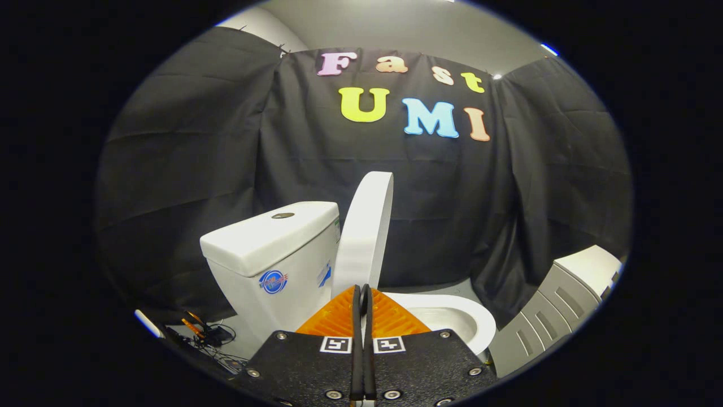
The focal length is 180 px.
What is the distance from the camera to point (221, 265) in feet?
0.607

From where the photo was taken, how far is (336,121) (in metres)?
1.010

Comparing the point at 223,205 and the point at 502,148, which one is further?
the point at 502,148

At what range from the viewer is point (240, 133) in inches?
30.37

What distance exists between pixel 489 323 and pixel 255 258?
567mm

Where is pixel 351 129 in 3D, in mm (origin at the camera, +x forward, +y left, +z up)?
(1028, 102, 574)

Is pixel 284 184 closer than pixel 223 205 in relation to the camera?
No

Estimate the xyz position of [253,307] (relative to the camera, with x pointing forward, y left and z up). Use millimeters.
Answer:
(193, 163, -158)

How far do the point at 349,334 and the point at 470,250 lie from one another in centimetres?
135.6

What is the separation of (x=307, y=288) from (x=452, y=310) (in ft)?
1.346

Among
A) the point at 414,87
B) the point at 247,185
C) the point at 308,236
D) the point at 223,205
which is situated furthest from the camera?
the point at 414,87

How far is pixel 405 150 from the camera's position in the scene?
3.467ft

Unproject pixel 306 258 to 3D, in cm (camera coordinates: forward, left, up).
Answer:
(30.1, 10.7, -9.4)

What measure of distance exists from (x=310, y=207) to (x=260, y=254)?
244 mm

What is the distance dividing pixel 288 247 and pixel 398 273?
105.0 cm

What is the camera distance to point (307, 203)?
48.8 cm

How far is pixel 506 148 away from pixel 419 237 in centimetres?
98.1

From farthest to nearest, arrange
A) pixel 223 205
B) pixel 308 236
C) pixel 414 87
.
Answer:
pixel 414 87
pixel 223 205
pixel 308 236

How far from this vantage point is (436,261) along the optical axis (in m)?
1.154

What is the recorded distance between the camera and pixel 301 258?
0.937 ft

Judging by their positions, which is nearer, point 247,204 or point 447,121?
point 247,204

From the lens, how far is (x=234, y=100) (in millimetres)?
645

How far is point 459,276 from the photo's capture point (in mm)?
1211
